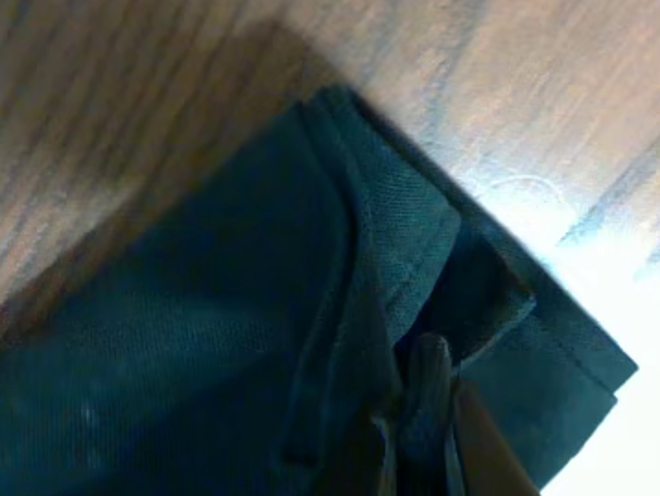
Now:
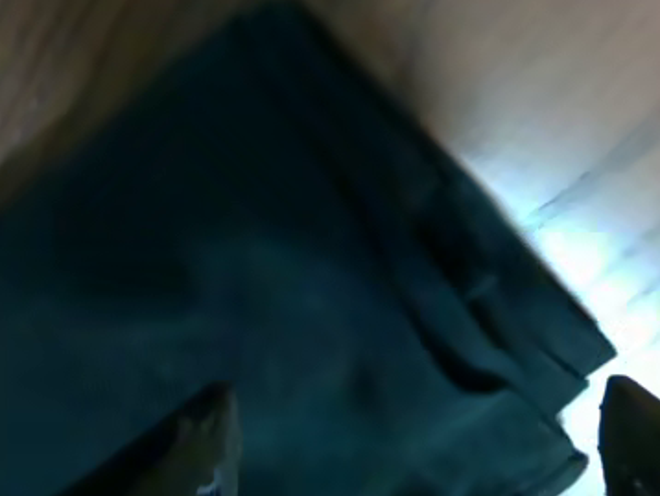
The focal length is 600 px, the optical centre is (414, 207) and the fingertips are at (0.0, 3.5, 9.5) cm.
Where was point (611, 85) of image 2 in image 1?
[605, 130]
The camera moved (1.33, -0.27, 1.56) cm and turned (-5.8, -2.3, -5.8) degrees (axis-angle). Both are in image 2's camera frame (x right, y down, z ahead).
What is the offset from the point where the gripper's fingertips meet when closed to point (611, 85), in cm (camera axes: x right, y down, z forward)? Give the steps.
Same point in image 1: (605, 130)
Lens distortion: small
With the camera's turn undone = (605, 130) rotated by (5.8, 2.3, 5.8) degrees = (646, 88)
Parallax in x = 646 - 611 = 35 px
Pixels from centre = 646 - 414 = 232 px
Depth = (focal length * move right - pixels from centre * move ahead) / parallax = (600 * 1.33 - 232 * 1.56) / 35 = (798 - 361.92) / 35 = 436.08 / 35 = 12.5 cm
Right of the camera = (x - centre x) * depth / focal length = (611 - 414) * 12.5 / 600 = 4.1 cm
Down from the camera = (y - centre y) * depth / focal length = (85 - 207) * 12.5 / 600 = -2.5 cm
Offset = (right, down, depth) - fingertips = (4.1, -2.5, 12.5) - (0.0, 3.5, 9.5) = (4.1, -6.0, 3.0) cm
If I closed now, would that point be between the fingertips? no
